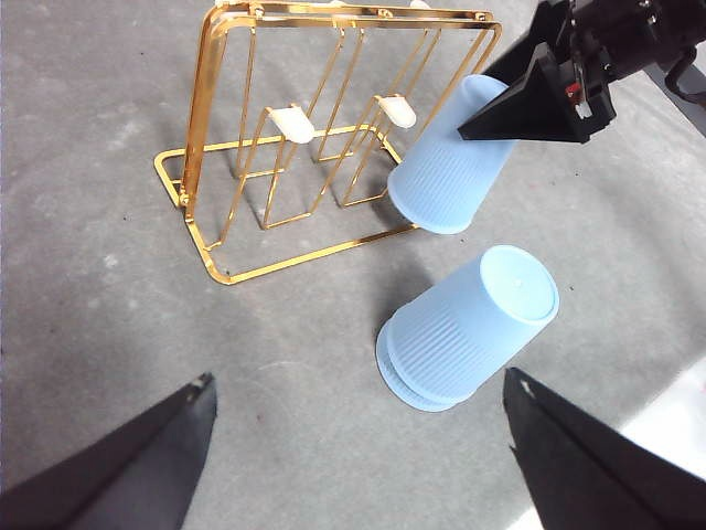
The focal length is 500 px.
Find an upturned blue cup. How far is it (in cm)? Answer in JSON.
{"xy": [447, 182], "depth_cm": 38.5}
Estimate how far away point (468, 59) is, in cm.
40.6
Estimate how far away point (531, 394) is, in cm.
10.5
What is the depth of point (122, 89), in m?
0.431
